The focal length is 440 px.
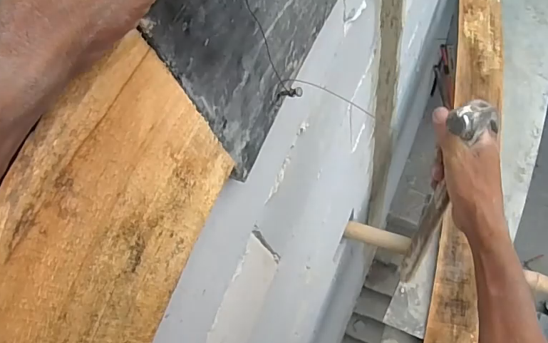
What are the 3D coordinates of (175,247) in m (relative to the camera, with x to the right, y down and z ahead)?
(-0.068, 0.050, 0.293)

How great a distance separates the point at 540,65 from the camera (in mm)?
1453

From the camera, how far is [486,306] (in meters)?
0.368

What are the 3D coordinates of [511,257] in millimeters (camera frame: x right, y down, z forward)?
(226, 73, 367)

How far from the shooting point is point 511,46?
5.128ft

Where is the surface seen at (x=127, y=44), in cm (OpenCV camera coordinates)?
(-6.9, -6.3, 19.6)

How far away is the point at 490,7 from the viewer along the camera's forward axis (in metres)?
1.473

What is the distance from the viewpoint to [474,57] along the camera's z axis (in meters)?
1.432

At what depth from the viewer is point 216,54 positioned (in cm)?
27.0

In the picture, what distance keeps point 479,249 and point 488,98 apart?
115.8 cm

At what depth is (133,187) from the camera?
0.768 feet

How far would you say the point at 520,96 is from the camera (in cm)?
141.1

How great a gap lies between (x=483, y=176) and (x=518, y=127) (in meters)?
1.188

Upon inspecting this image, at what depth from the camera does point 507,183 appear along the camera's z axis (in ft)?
4.312
